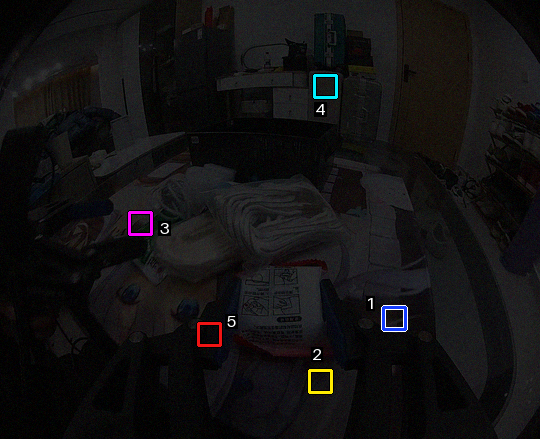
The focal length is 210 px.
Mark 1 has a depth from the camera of 12 centimeters.
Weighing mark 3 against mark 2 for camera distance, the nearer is mark 2.
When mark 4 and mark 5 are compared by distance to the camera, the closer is mark 5.
